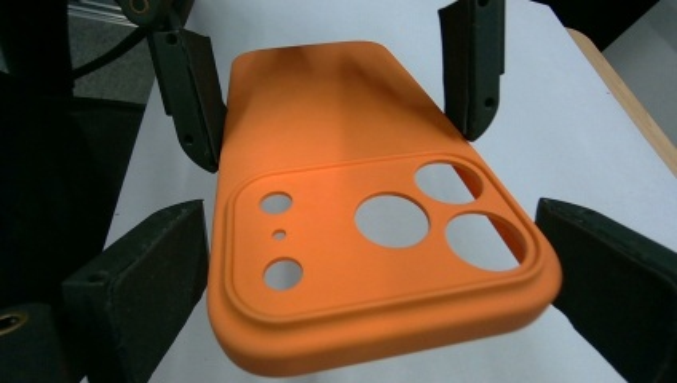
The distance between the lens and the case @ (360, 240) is 2.7 inches.
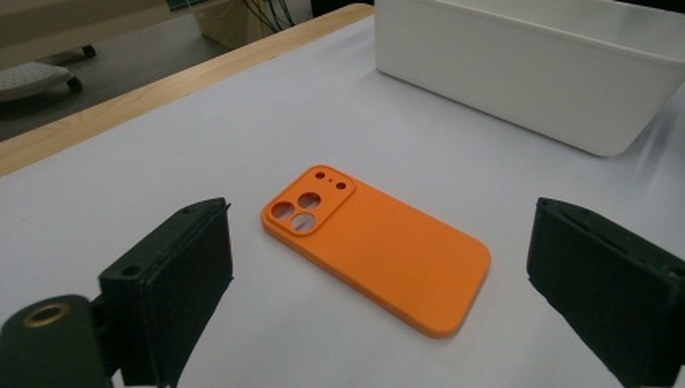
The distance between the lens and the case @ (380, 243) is 9.1 inches.
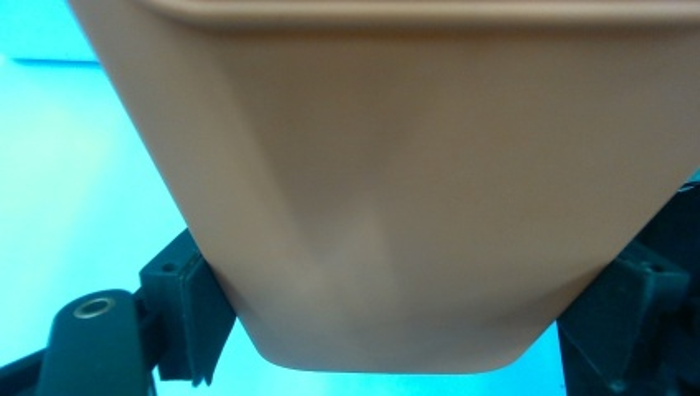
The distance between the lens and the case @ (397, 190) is 1.9 inches.
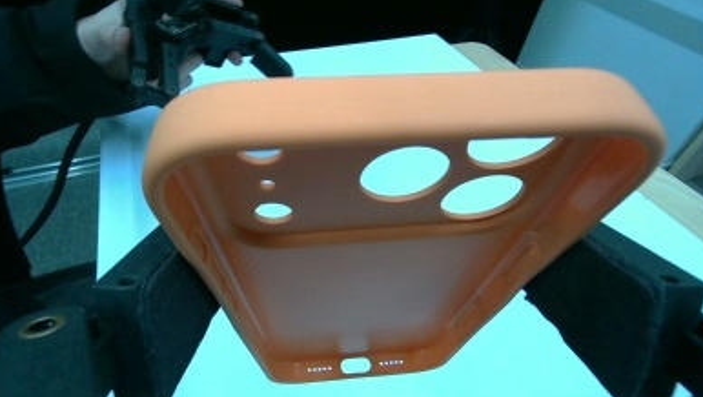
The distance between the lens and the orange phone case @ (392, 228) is 3.1 inches.
